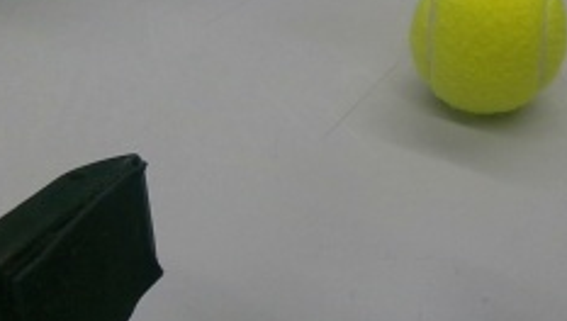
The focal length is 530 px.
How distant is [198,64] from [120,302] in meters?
0.212

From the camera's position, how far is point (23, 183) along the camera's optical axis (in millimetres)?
219

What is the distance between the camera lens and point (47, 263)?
6.7 centimetres

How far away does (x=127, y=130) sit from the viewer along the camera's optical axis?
0.791 ft

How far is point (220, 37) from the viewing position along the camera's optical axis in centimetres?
30.4

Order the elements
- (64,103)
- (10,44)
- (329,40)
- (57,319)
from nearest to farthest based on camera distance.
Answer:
1. (57,319)
2. (64,103)
3. (329,40)
4. (10,44)

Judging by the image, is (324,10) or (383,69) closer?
(383,69)

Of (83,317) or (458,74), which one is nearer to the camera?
(83,317)

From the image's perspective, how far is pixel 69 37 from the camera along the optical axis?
317 mm

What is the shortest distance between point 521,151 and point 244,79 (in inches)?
5.38

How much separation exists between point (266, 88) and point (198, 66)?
4.3 cm

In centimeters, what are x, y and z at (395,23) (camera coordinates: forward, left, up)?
(30.4, -6.6, 8.1)

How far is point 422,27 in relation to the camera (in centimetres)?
20.7

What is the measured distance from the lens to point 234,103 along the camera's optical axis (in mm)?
251

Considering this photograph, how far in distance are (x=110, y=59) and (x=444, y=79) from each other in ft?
0.585

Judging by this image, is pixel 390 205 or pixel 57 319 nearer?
pixel 57 319

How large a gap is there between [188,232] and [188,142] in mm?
53

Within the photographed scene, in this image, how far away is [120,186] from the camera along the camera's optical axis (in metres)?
0.083

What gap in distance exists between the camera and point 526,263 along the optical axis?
0.534 feet

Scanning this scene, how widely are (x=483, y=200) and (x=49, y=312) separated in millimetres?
156

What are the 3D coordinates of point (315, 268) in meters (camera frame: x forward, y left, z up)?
(0.171, -0.011, -0.035)

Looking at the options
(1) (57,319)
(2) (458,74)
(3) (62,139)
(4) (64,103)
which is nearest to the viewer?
(1) (57,319)

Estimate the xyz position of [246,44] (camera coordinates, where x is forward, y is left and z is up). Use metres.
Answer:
(0.295, 0.019, 0.063)
